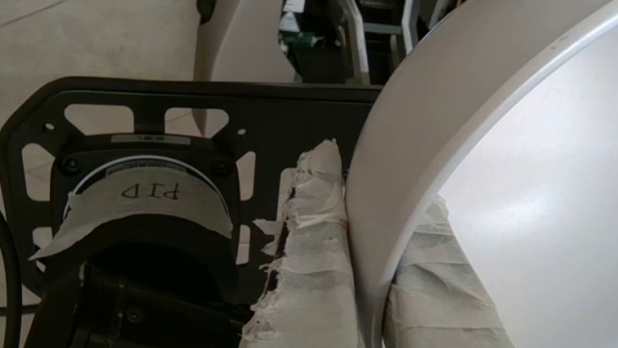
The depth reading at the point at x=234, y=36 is 85.7 centimetres.
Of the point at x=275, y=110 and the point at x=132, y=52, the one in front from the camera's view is the point at x=275, y=110.
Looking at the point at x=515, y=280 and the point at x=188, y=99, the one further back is the point at x=188, y=99.
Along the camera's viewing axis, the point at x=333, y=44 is 98.8 centimetres out.
